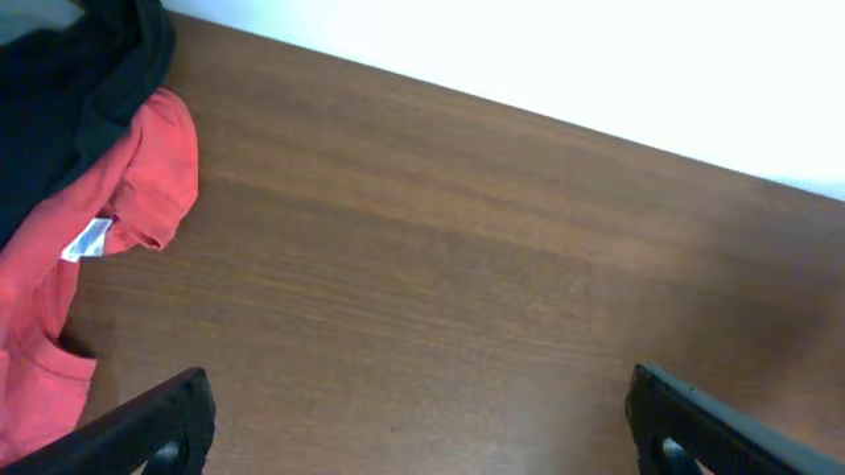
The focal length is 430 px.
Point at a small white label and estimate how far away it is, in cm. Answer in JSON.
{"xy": [86, 246], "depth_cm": 31.5}
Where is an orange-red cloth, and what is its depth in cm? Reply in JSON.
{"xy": [136, 189], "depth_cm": 31.3}
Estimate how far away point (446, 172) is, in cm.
41.1
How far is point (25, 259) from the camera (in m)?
0.272
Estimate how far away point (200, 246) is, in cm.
34.2
